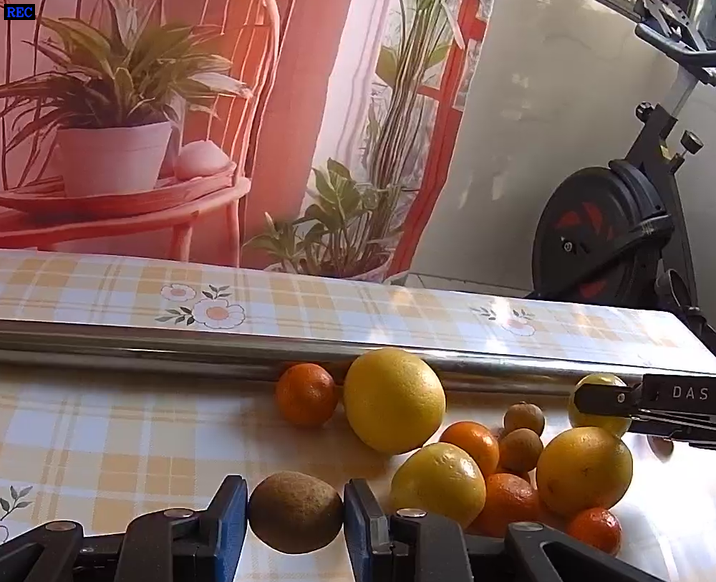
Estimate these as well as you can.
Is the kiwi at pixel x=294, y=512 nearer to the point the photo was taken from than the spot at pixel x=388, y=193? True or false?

True

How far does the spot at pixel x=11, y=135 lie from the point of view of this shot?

~0.445 metres

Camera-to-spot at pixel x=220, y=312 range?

~0.384 metres

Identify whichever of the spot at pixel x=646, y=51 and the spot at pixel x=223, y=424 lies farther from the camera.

The spot at pixel x=646, y=51

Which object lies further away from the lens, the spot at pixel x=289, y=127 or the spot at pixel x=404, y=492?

The spot at pixel x=289, y=127

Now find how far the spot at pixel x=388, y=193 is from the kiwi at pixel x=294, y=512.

~0.884 metres

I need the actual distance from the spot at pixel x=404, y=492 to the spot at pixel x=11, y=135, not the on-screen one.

~0.494 metres

